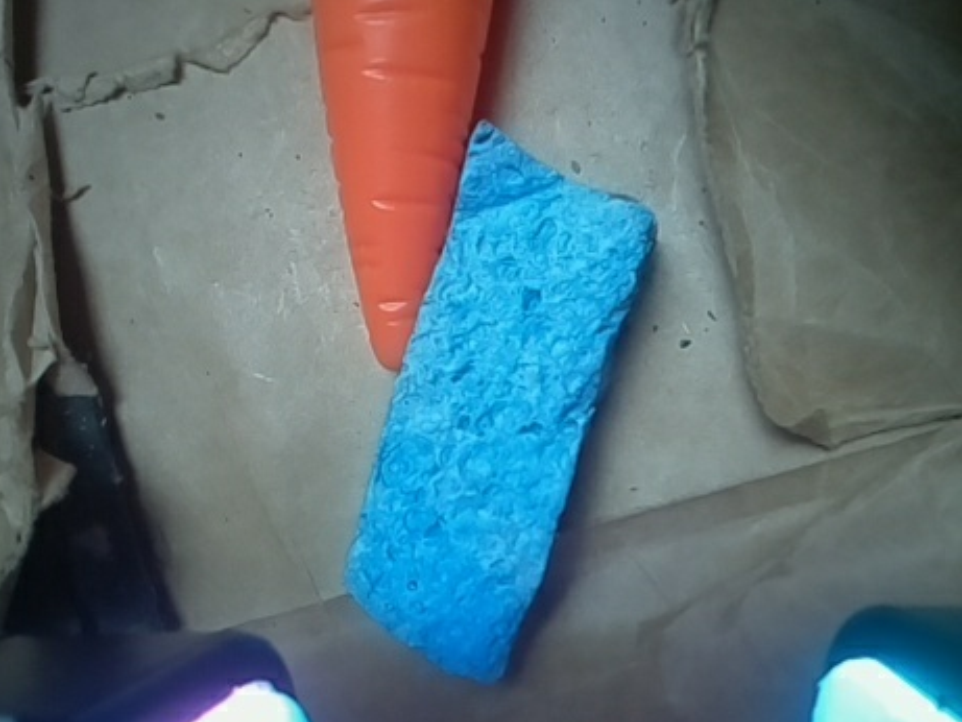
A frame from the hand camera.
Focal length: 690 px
A grasp on the blue sponge requires a jaw opening of about 2.5 centimetres.
In real life, the blue sponge is about 6.4 centimetres long.
Looking through the camera, the blue sponge is about 8.8 centimetres away.
